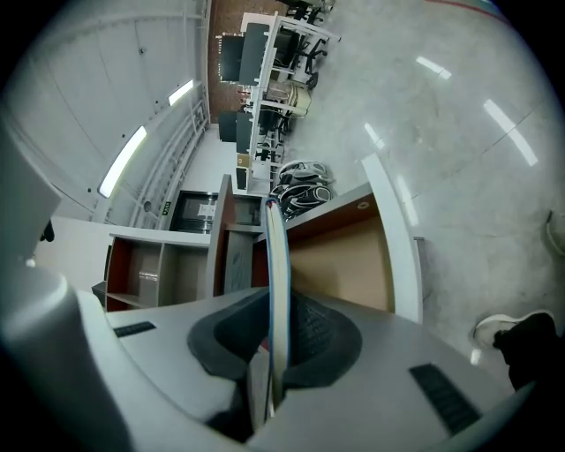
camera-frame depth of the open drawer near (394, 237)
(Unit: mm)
approximately 56 mm
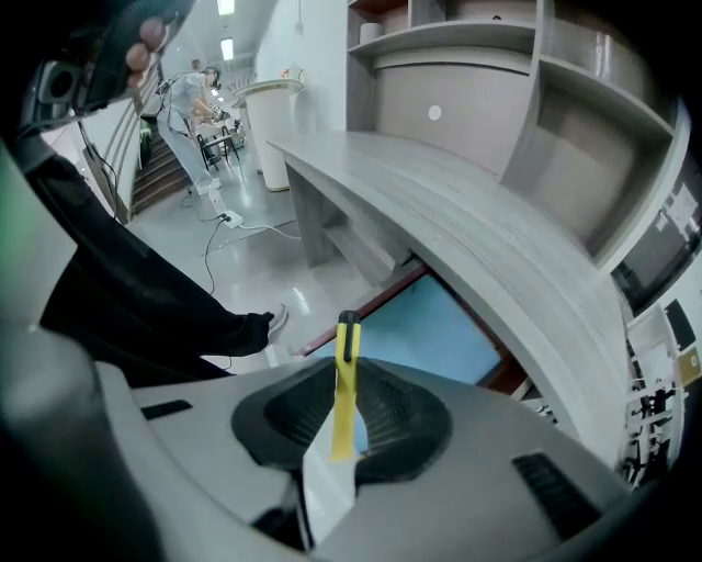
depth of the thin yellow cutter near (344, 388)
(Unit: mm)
approximately 113 mm
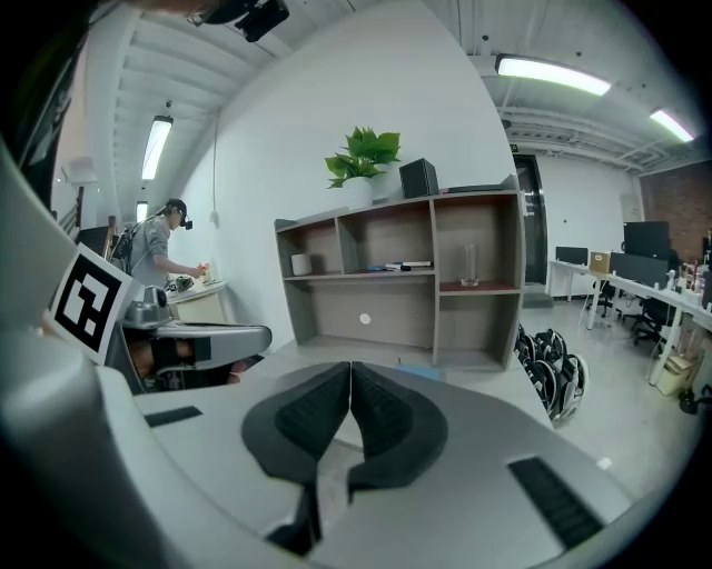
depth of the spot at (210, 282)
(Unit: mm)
approximately 1182 mm
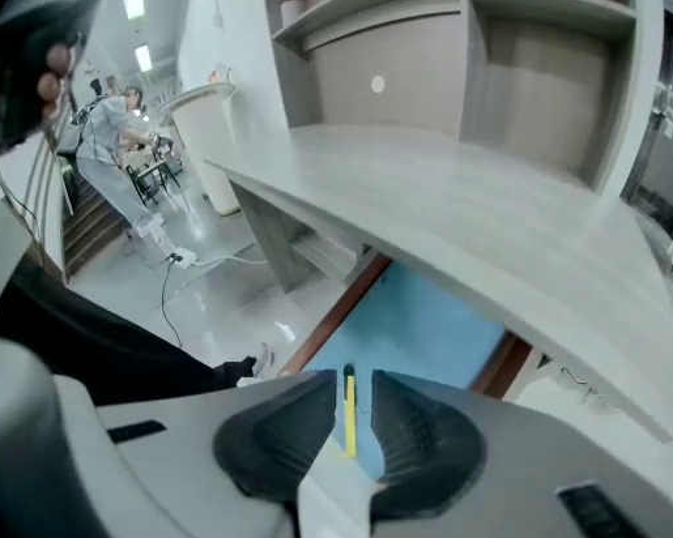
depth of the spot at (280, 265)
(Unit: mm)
approximately 917 mm
